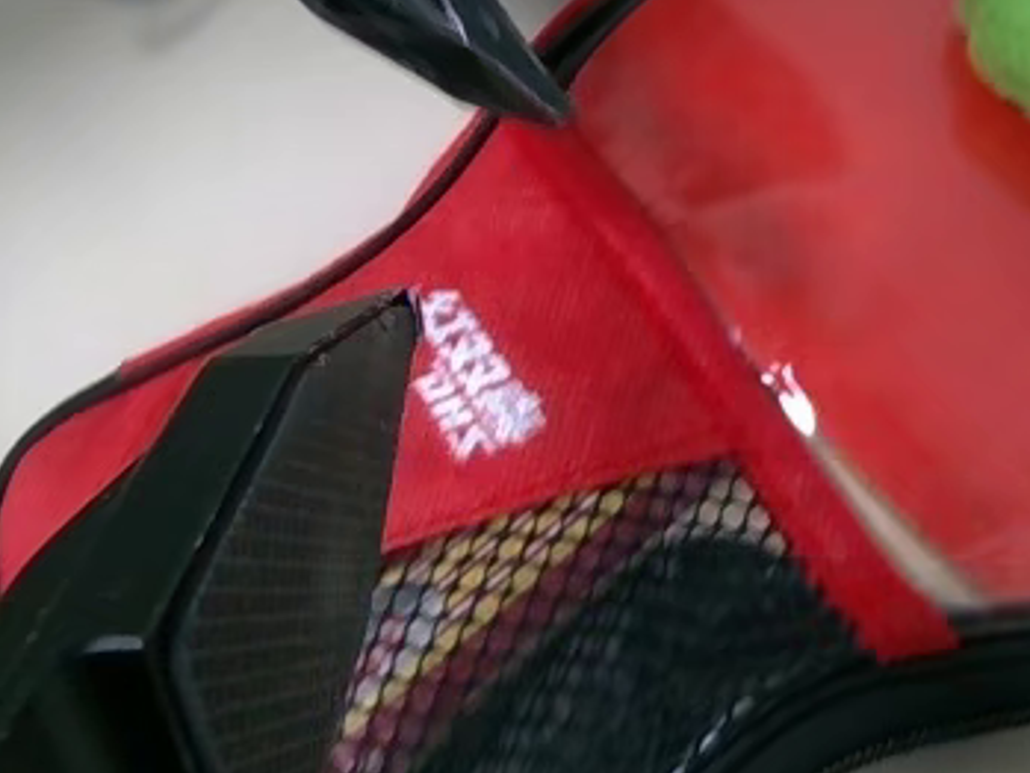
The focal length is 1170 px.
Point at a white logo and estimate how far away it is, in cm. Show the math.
Position in the image: (482, 376)
Edge pixels: (425, 406), (498, 351)
Size in the image = sqrt((498 - 425)^2 + (406 - 351)^2) = 91 px
True size: about 1.5 cm
Depth = focal length * true size / size in the image = 1170 * 1.5 / 91 = 19.3 cm
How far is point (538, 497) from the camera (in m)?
0.181
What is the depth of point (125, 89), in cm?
24.8
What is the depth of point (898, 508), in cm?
18.1
